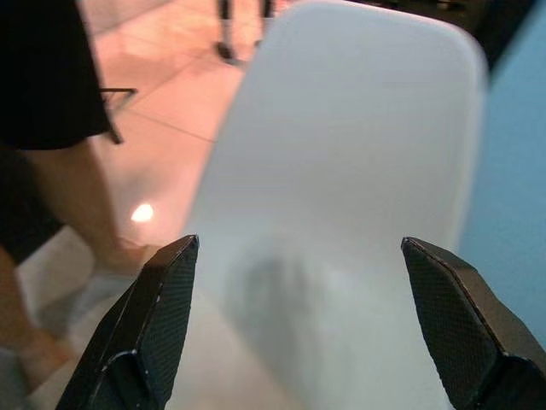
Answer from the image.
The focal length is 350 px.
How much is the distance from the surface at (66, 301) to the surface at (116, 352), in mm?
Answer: 992 mm.
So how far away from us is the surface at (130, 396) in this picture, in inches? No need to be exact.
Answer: 3 in.
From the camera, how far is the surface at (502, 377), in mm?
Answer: 68 mm.
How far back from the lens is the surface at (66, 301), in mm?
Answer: 889 mm.
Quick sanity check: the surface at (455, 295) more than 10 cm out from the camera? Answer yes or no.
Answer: No.
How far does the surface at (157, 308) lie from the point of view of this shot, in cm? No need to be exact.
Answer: 8 cm.
